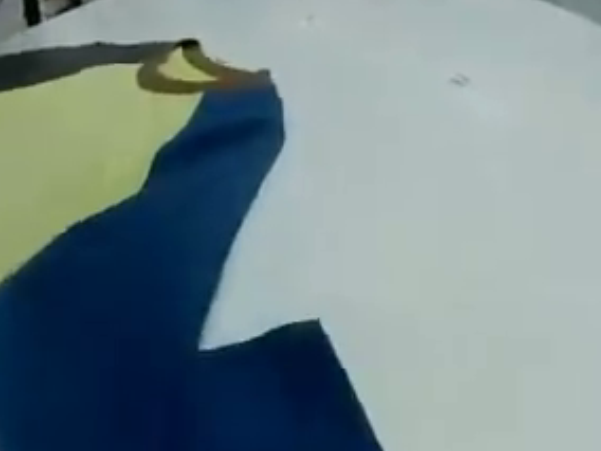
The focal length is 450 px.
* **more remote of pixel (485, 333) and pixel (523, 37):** pixel (523, 37)
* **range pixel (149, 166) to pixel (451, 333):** 179 mm
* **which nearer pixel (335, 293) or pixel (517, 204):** pixel (335, 293)
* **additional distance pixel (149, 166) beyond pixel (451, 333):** 84 mm
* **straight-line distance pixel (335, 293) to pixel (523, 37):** 464 mm
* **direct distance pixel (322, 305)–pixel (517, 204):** 120 mm
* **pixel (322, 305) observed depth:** 166 mm
